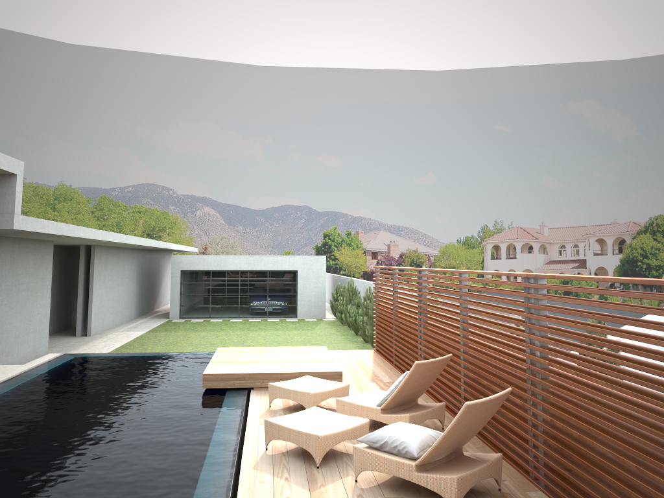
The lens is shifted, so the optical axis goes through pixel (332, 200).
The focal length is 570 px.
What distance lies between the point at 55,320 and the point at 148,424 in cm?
1510

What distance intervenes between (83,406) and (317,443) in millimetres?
3720

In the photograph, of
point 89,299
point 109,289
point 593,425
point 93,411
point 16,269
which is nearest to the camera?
point 593,425

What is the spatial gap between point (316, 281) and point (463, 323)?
19.4 m

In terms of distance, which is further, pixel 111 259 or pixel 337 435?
pixel 111 259

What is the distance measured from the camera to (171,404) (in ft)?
24.3

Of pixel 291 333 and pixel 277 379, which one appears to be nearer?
pixel 277 379

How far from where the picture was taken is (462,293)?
6570 millimetres

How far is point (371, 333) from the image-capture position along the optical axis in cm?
1561

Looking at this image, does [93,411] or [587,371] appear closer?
[587,371]

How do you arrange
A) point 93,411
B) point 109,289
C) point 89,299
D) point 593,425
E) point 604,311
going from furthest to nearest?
point 604,311, point 109,289, point 89,299, point 93,411, point 593,425

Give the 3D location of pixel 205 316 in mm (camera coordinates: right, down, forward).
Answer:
(-5526, 5076, 25106)

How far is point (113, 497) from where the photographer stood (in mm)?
4487

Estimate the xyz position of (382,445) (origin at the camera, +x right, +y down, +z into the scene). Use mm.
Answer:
(412, 2009, 4701)

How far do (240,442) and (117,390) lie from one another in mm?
2882

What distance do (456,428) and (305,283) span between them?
21.5 meters

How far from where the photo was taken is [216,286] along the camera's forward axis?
995 inches

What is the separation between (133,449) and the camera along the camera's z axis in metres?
5.64

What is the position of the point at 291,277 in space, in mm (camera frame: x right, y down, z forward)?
(-1817, 3450, 25690)

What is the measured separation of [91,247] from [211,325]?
19.3 feet

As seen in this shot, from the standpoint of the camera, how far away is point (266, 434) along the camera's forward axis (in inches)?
220

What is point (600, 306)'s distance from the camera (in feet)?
12.6

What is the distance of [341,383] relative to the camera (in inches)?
288
